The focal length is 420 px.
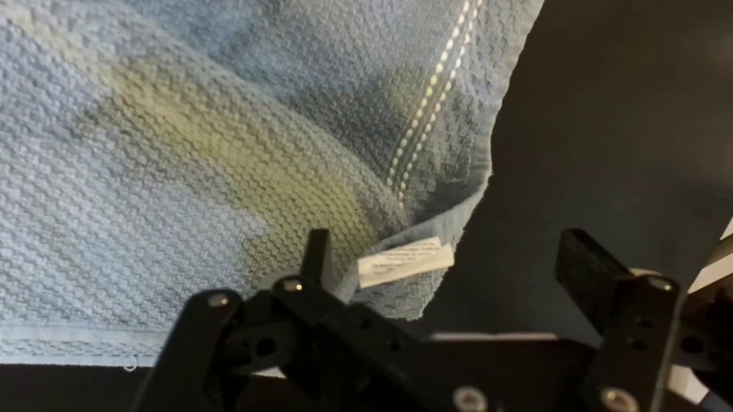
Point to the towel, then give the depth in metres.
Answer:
(229, 171), 0.177 metres

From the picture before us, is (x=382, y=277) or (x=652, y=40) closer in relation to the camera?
(x=382, y=277)

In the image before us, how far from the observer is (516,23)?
21.1 cm

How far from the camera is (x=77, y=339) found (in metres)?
0.17

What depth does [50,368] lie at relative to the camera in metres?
0.18

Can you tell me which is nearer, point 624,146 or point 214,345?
point 214,345

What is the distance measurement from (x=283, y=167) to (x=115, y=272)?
0.262 feet

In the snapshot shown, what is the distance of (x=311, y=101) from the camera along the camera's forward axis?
184 mm

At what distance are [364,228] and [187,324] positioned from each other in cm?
13.0

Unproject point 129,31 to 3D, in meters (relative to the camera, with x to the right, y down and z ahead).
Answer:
(-0.081, -0.060, 0.143)

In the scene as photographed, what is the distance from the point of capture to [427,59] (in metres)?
0.20

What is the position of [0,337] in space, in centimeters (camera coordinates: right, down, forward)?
(-14.0, 5.0, 16.0)

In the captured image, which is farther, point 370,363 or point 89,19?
point 89,19

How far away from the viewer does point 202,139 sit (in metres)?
0.17

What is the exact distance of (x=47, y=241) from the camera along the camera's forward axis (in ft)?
0.51

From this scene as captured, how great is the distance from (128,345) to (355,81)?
0.16 m

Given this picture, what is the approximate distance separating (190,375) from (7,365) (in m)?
0.15

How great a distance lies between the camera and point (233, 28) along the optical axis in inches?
6.30
